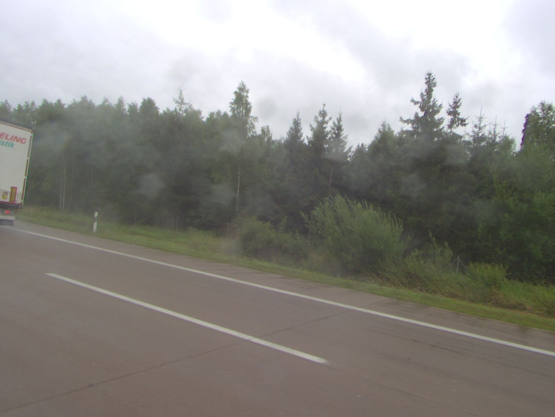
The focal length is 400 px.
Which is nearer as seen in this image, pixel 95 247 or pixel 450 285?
pixel 95 247

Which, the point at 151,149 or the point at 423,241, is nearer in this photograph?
the point at 423,241

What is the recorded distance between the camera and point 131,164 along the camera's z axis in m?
42.7

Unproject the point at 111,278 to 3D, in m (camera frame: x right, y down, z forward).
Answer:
(-3.43, 1.40, 8.25)

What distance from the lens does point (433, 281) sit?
1729cm

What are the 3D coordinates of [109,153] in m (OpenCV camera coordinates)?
(-18.19, -5.68, 43.74)

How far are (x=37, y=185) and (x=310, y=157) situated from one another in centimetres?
1714

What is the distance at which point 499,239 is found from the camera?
21385 millimetres

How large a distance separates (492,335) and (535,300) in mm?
10189

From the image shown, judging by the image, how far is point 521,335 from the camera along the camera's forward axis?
768cm

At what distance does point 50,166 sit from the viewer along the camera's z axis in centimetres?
1547

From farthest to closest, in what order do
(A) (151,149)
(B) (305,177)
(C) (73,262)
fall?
(A) (151,149), (B) (305,177), (C) (73,262)

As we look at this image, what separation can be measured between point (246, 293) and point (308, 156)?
1978cm

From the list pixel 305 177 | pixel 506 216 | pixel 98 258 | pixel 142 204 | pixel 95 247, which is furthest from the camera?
pixel 142 204

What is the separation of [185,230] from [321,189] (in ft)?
50.8

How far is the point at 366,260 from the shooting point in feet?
61.4

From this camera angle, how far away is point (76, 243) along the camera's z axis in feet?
46.6

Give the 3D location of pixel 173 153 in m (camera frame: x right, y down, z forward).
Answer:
(-9.71, -4.93, 37.63)

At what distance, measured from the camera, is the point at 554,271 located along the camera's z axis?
2180 cm

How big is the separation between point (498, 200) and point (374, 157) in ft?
74.3

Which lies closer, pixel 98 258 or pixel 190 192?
pixel 98 258

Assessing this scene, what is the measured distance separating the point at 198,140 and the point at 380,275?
28.0 metres

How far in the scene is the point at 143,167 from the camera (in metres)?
39.1
